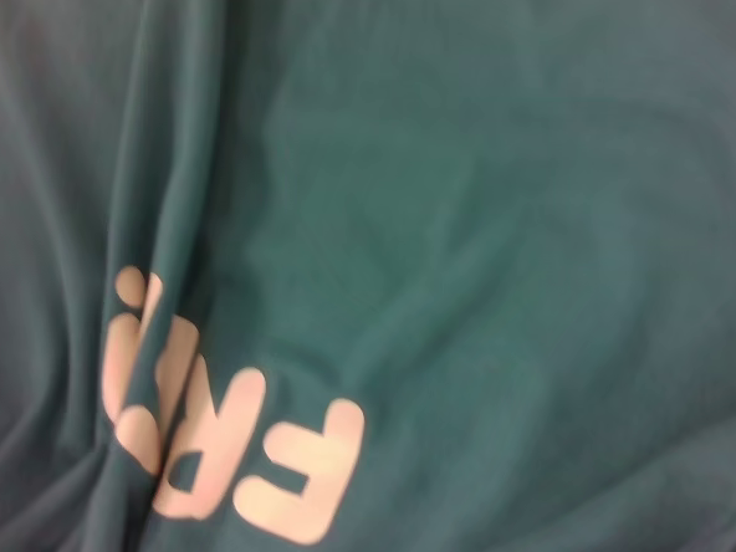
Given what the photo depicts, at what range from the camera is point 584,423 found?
8.62 inches

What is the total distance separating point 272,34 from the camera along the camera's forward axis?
0.274 metres

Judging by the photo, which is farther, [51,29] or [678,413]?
[51,29]

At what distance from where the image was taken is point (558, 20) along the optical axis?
24.9 centimetres

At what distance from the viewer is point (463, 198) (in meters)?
0.245

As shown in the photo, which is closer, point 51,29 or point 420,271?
point 420,271

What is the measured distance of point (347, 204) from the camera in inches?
10.06

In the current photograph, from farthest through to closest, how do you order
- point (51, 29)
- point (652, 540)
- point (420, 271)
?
point (51, 29) → point (420, 271) → point (652, 540)

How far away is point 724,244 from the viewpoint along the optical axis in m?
0.222

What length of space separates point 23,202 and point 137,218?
0.195 ft

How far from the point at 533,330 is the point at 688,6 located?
11.4cm

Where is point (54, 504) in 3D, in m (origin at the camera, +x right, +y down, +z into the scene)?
(-0.100, 0.073, 0.245)

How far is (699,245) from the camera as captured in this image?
0.733 feet

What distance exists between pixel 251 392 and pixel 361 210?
0.070m

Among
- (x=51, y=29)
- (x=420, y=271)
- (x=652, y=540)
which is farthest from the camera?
(x=51, y=29)

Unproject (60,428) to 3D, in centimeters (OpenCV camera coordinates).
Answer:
(-10.7, 5.3, 26.6)

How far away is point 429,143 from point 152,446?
0.132m

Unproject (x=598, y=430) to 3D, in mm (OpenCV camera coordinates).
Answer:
(67, 45, 218)

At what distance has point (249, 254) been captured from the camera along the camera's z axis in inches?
10.22

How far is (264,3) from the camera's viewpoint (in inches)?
10.91

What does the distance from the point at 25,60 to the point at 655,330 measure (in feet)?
0.831

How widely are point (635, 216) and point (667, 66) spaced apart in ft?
0.163
